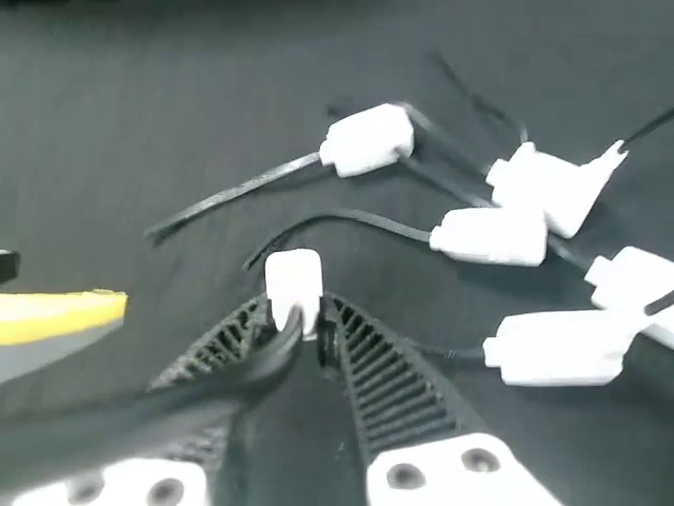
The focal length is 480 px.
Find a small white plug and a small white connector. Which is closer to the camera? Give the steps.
Small white plug: at (365, 141), depth ≈ 29.7 cm
Small white connector: at (509, 236), depth ≈ 24.9 cm
Comparison: 24.9 < 29.7
Closer: small white connector
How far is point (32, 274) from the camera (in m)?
0.338
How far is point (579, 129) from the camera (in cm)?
28.6
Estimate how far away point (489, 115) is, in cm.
30.5
